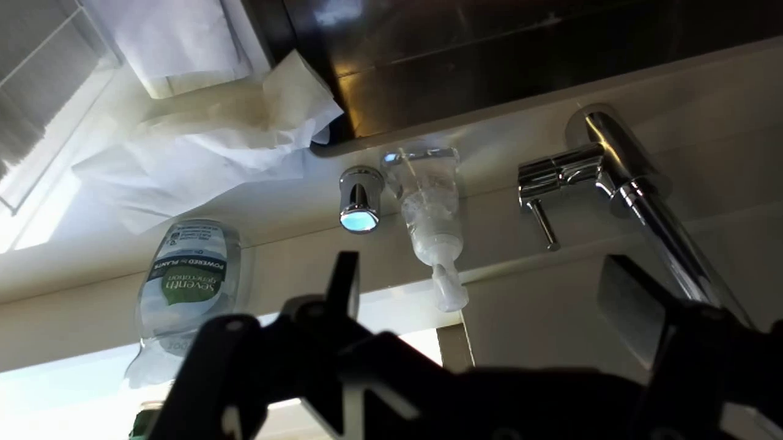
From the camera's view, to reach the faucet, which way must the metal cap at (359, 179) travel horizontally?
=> Right.
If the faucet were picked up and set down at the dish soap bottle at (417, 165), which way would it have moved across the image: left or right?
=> Left.
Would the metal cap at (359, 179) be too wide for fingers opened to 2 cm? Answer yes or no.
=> Yes.
